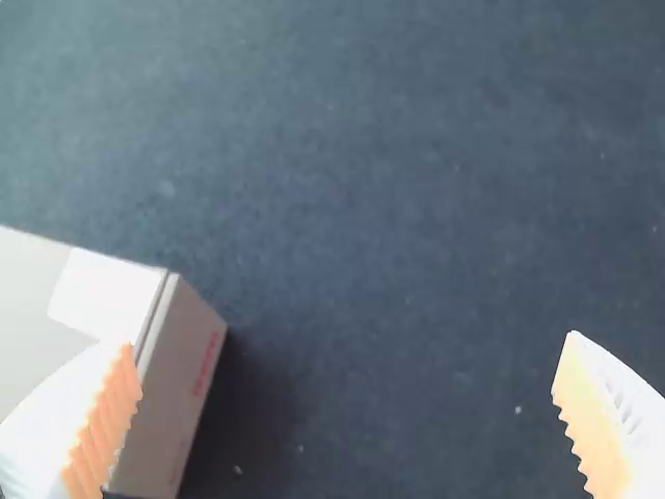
Query: From where this photo was taken, how far away is point (470, 396), in inches?
Result: Roughly 13.4 inches
Query: What's the camera's distance to point (283, 253), in inches?
Result: Roughly 15.7 inches
Query: From this vantage point, how far off is point (113, 187), in inches?
Result: Roughly 17.6 inches
Query: depth of point (317, 330)
[inches]
Result: Roughly 14.7 inches
Query: From the camera's point of view, is point (361, 37) or point (648, 263) farther away?
Result: Point (361, 37)
